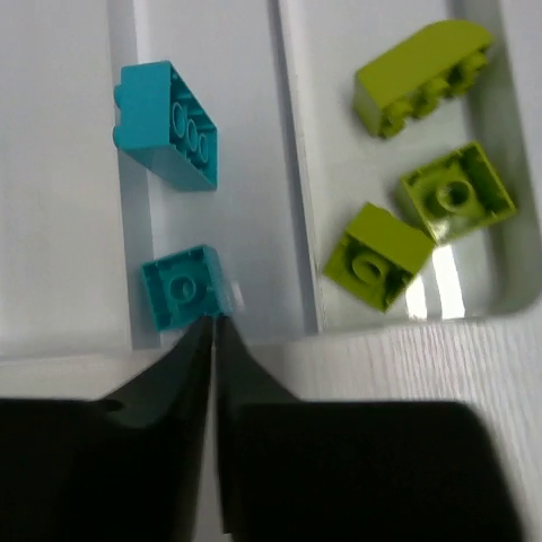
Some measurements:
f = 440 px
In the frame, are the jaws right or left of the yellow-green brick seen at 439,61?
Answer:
left
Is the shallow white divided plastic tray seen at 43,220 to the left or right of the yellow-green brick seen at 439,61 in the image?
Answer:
left
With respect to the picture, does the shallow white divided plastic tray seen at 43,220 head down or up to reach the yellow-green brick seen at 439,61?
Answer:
up
